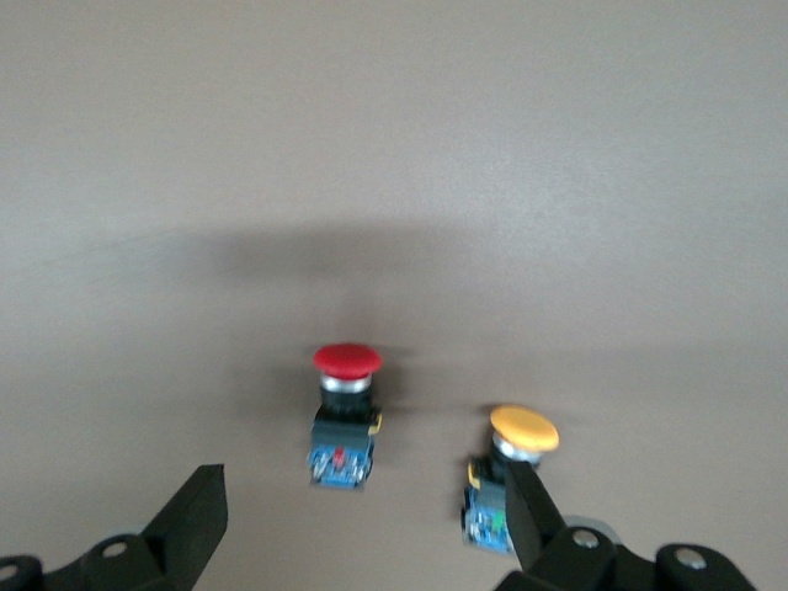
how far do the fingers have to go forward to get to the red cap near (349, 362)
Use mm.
Around 98 mm
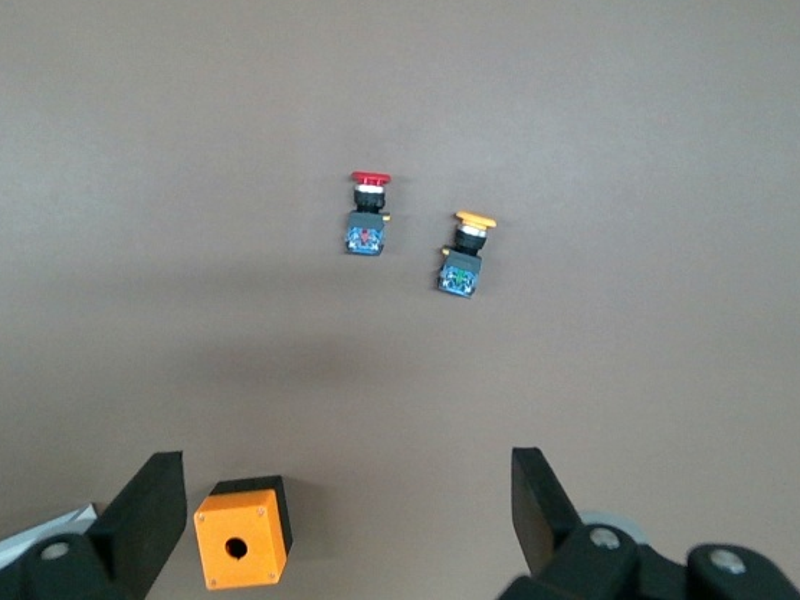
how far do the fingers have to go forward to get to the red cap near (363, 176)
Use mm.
Around 372 mm
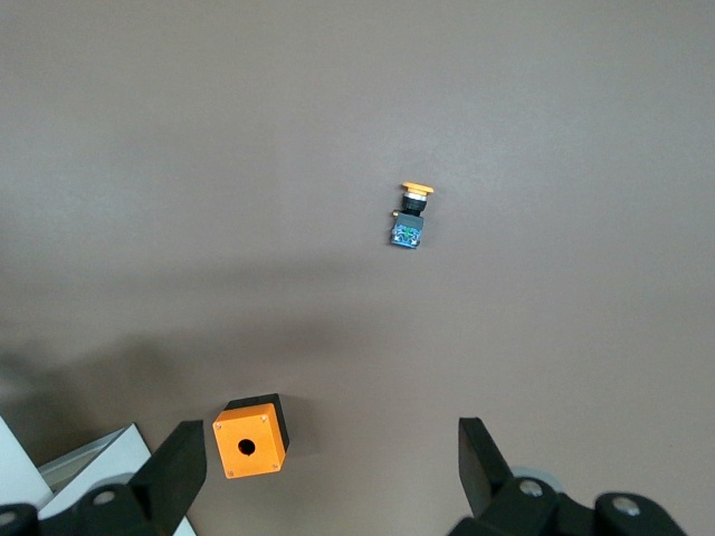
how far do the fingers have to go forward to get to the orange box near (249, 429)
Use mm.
Around 356 mm
